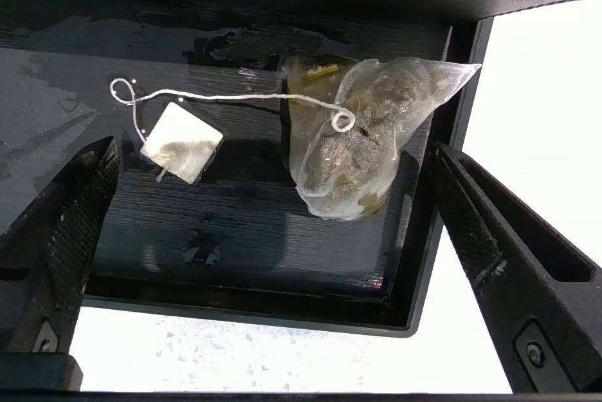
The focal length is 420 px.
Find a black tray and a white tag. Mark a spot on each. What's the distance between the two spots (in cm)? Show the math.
Black tray: at (277, 318), depth ≈ 15.4 cm
White tag: at (181, 141), depth ≈ 14.4 cm
Difference in the image plane ≈ 7.3 cm
Depth difference = 15.4 - 14.4 = 1.0 cm
Distance = sqrt(difference in the image plane^2 + depth difference^2) = sqrt(7.3^2 + 1.0^2) = 7.4 cm
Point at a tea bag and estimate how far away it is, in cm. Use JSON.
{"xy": [361, 137], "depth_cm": 11.9}
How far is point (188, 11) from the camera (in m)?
0.13
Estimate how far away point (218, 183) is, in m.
0.15
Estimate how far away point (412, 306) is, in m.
0.15
